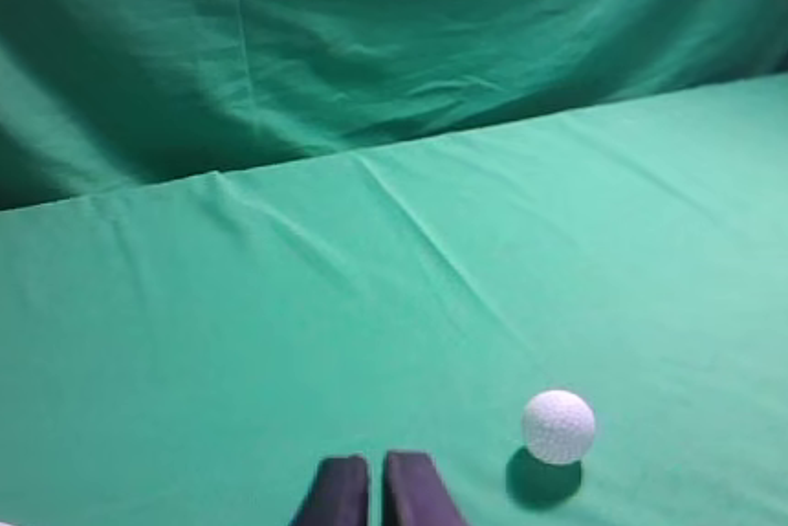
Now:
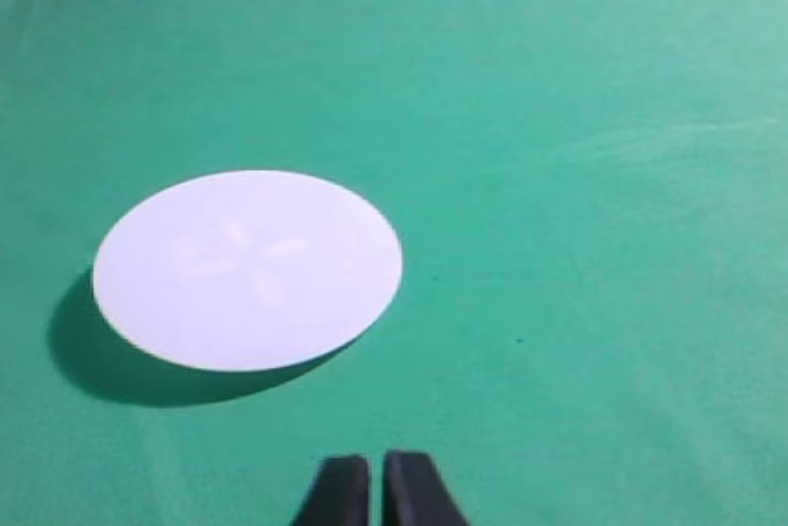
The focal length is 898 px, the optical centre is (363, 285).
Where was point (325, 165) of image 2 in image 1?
[10, 501]
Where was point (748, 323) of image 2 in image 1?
out of view
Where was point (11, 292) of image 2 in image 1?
out of view
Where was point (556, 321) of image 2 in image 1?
out of view
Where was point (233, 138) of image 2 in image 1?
out of view
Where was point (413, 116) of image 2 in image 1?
[90, 441]
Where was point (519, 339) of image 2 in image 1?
out of view
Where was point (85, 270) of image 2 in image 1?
out of view
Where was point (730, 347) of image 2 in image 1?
out of view
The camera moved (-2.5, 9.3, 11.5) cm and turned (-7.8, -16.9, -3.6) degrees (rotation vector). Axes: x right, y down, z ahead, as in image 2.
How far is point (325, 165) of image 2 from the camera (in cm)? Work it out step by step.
Match in image 1: (10, 501)
Lens distortion: small
Without the rotation = (10, 501) rotated by (7.8, 16.9, 3.6) degrees = (288, 352)
Disparity in y = 352 - 165 = 187 px
Pixels from centre = 352 - 285 = 67 px
Depth = (focal length * move down - pixels from centre * move ahead) / disparity = (898 * 9.3 - 67 * 11.5) / 187 = (8351.4 - 770.5) / 187 = 7580.9 / 187 = 40.5 cm
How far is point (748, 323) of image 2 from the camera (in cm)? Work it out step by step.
Match in image 1: out of view, so can't triangulate
Estimated depth: about 30.1 cm
